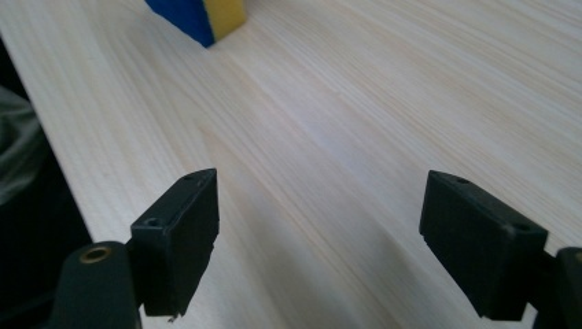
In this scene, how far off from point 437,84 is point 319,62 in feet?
0.21

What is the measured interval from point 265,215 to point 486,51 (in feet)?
0.50

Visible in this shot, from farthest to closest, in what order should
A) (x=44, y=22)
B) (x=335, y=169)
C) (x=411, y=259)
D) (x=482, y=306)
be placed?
(x=44, y=22)
(x=335, y=169)
(x=411, y=259)
(x=482, y=306)

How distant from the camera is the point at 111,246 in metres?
0.06

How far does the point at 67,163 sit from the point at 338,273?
143mm

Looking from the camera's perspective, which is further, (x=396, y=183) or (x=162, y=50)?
(x=162, y=50)

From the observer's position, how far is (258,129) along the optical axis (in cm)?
15.3

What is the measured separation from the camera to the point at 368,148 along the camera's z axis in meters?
0.14

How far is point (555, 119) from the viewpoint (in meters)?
0.14

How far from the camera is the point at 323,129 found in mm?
151

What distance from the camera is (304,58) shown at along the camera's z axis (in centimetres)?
17.2

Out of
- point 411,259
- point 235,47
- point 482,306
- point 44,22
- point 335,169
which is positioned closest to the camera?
point 482,306

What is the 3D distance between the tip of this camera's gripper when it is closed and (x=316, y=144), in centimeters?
3.8

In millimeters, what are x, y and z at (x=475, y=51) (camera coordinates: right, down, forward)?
(105, -64, 168)

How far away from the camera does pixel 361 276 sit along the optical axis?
119mm

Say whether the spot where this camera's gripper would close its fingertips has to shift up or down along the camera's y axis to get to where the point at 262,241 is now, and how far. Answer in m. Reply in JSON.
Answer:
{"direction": "down", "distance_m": 0.027}

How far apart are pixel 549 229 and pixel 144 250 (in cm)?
15.0

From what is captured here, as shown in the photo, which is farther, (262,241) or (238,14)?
(238,14)

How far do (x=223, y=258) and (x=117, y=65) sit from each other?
5.39 inches

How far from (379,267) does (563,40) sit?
168mm

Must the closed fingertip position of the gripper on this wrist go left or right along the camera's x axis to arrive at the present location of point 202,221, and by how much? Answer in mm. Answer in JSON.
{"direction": "left", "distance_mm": 33}

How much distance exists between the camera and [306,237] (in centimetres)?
12.7

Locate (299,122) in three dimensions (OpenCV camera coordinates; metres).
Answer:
(0.005, -0.021, 0.153)

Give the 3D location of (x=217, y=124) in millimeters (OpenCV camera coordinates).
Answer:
(-38, -21, 156)

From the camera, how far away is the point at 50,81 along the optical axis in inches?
6.95

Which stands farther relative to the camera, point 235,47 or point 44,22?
point 44,22

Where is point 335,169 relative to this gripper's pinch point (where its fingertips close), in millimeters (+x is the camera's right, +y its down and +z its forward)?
(12, -4, 28)
